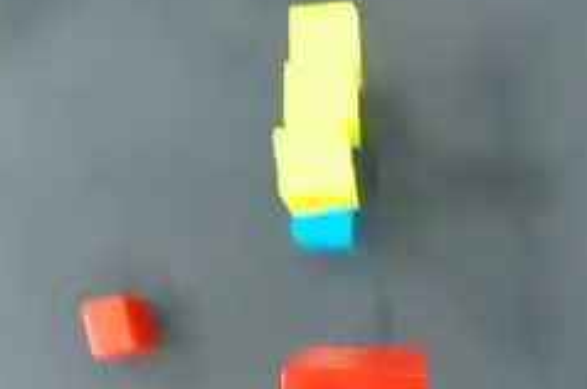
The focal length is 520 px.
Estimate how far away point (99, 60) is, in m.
0.33
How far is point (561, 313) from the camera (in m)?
0.28
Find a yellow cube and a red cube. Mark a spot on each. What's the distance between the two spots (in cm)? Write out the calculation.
Yellow cube: at (316, 180), depth ~ 21.1 cm
Red cube: at (119, 321), depth ~ 26.0 cm
Gap across the image ~ 13.7 cm
Depth gap = 26.0 - 21.1 = 4.9 cm
Distance = sqrt(gap across the image**2 + depth gap**2) = sqrt(13.7**2 + 4.9**2) = 14.5 cm
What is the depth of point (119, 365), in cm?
28.5
